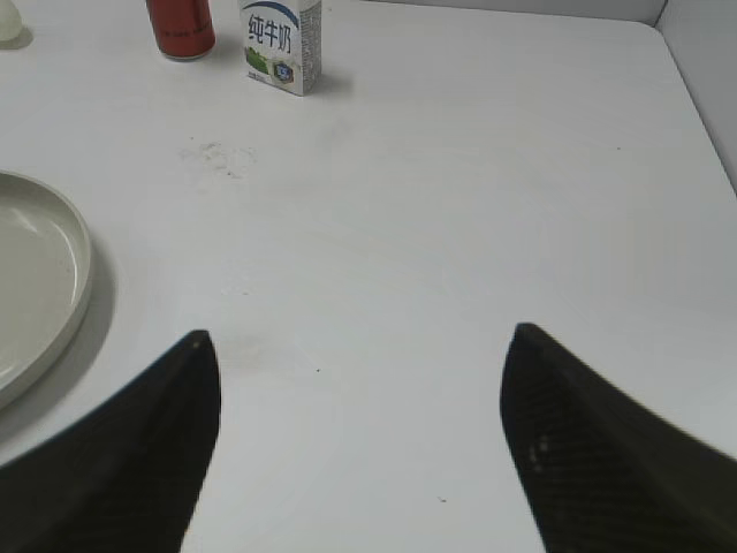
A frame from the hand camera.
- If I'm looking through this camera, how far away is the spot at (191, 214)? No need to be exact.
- 43cm
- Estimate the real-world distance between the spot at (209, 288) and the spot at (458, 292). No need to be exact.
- 17cm
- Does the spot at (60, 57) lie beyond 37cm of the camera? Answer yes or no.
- yes
